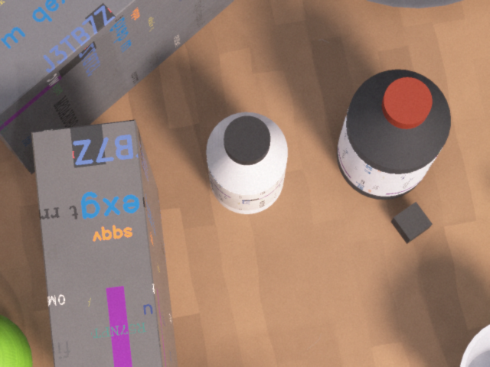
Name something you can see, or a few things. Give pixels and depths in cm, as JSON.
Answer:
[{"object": "cube", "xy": [411, 222], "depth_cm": 98.7}]

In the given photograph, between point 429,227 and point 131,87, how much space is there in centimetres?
24.0

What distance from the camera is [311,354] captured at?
3.246 ft

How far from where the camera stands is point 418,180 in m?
0.98

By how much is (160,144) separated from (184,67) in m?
0.06

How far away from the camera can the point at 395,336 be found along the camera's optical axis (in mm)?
992

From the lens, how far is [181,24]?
3.230 ft

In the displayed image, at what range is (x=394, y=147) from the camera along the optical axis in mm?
890

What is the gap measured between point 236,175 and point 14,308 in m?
0.20

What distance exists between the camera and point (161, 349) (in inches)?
30.53

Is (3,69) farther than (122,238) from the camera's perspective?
Yes

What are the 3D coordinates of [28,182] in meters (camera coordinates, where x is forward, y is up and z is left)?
(1.013, 0.001, 0.157)

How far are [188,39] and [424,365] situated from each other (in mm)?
294

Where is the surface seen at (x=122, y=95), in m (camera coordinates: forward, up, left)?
(1.022, 0.065, 0.090)

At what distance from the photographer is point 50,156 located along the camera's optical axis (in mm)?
795

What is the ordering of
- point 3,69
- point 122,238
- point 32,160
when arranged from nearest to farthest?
point 122,238 → point 3,69 → point 32,160

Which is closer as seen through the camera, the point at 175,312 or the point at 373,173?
the point at 373,173

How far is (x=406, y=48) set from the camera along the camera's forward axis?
1.03 meters
